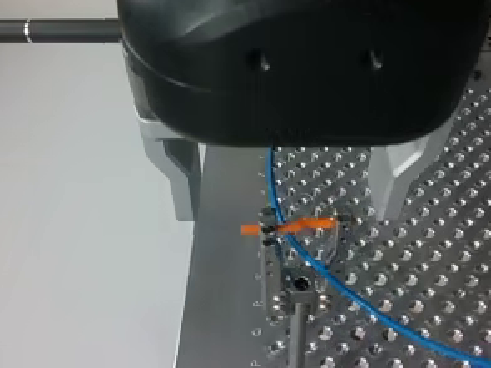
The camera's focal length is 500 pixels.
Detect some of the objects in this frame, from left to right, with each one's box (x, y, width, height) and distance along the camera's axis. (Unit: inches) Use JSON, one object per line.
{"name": "metal clamp fixture", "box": [260, 208, 93, 160], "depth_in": 8.1}
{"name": "black metal rod", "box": [288, 303, 22, 65], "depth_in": 8.6}

